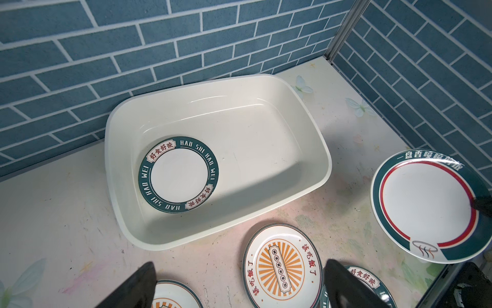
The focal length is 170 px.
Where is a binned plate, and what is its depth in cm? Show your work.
Location: (178, 174)
Opposite edges: (137, 174), (218, 174)
Span in pixels = 218 - 137 = 81 px
True span ≈ 18.3 cm
Distance = focal length × true span / span in pixels = 170 × 18.3 / 81 = 38.4 cm
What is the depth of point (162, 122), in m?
0.46
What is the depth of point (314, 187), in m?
0.38
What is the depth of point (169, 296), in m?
0.33
